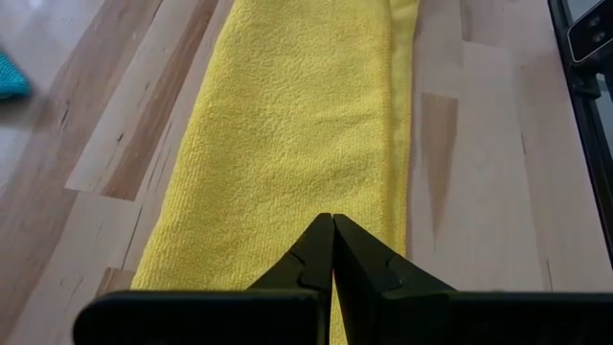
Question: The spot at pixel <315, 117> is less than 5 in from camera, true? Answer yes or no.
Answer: no

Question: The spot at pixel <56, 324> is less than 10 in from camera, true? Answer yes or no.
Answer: yes

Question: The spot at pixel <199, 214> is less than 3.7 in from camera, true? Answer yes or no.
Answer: no

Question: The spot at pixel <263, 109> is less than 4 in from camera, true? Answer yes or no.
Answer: no

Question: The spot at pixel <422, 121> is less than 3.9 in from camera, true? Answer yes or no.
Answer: no

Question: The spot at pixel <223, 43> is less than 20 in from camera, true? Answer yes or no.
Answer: yes

